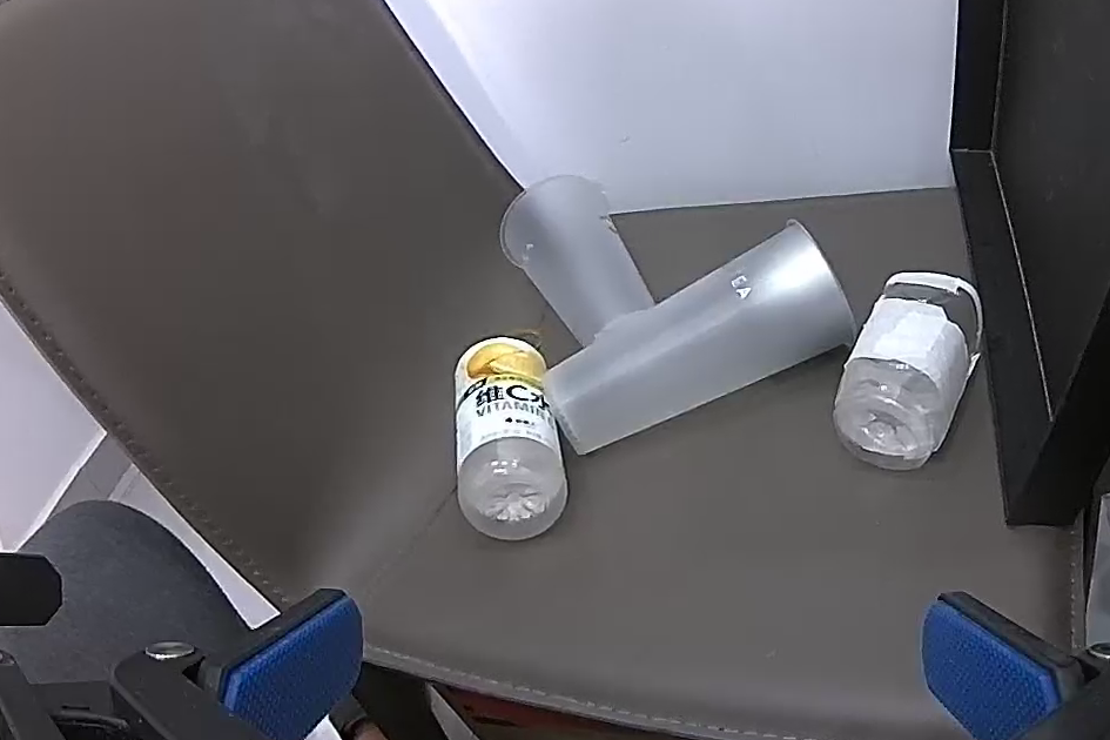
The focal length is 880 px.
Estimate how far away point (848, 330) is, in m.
0.506
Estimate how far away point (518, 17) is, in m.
0.640
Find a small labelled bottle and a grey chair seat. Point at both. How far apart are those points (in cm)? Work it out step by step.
Small labelled bottle: at (512, 489), depth ~ 47.4 cm
Grey chair seat: at (200, 160), depth ~ 46.2 cm
Gap in the image plane ~ 27.1 cm
Depth gap = 47.4 - 46.2 = 1.2 cm
Distance = sqrt(gap in the image plane**2 + depth gap**2) = sqrt(27.1**2 + 1.2**2) = 27.1 cm
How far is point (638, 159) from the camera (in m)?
0.715
